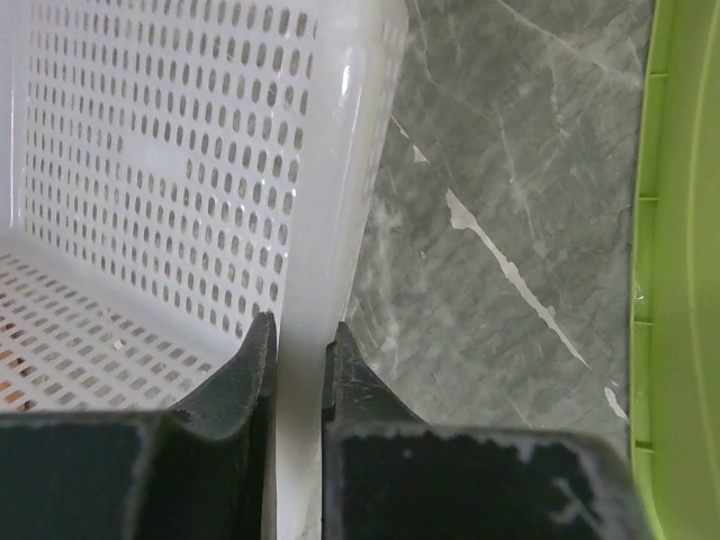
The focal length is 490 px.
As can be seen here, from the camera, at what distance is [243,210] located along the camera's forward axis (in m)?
0.220

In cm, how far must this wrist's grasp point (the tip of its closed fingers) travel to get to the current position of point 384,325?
10.6

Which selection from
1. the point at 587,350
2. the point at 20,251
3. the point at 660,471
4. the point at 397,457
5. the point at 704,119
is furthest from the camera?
the point at 20,251

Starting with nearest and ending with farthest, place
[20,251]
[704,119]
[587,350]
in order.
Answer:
1. [704,119]
2. [587,350]
3. [20,251]

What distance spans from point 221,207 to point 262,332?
0.400ft

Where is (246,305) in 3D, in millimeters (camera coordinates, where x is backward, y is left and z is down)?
(-229, 54, 17)

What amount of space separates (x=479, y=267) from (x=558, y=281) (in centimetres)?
3.5

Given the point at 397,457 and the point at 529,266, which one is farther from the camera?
the point at 529,266

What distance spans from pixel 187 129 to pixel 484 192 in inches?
5.70

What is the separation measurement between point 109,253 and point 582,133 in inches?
9.73

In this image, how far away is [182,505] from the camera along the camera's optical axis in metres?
0.038

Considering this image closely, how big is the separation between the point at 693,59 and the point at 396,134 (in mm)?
124

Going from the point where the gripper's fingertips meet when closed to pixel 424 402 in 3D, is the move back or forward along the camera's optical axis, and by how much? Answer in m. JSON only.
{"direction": "forward", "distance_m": 0.093}

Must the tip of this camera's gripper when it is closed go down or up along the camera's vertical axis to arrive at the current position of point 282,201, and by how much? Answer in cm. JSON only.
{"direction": "up", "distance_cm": 4.8}

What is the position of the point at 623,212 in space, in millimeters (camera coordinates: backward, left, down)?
(-216, -114, -25)

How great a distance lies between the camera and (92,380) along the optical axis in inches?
8.37

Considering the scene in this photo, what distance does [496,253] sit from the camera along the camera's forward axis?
23.3cm

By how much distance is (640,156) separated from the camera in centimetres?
21.2

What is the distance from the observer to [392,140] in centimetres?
25.3

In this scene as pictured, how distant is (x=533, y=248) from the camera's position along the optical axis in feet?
0.746

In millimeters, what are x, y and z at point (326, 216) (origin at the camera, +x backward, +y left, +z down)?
(-115, 8, -13)

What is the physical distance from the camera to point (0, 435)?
32 millimetres

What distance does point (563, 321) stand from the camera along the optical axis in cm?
22.2

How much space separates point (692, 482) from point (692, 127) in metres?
0.123

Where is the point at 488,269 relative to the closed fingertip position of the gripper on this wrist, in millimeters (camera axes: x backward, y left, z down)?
(-85, -76, -19)

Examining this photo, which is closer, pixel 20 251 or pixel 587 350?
pixel 587 350

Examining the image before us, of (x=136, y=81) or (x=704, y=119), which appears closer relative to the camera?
(x=704, y=119)
